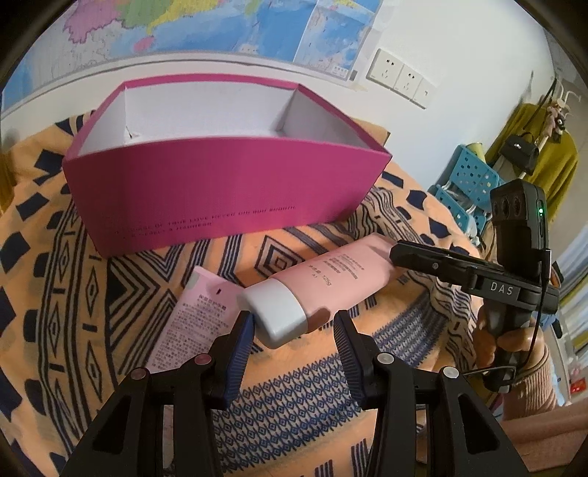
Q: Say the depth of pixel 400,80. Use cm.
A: 38 cm
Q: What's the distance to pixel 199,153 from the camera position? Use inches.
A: 5 in
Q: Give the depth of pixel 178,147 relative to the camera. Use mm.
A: 114 mm
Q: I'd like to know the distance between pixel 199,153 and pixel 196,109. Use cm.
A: 24 cm
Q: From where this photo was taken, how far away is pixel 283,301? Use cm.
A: 12 cm
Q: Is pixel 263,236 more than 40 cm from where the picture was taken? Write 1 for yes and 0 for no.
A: 0
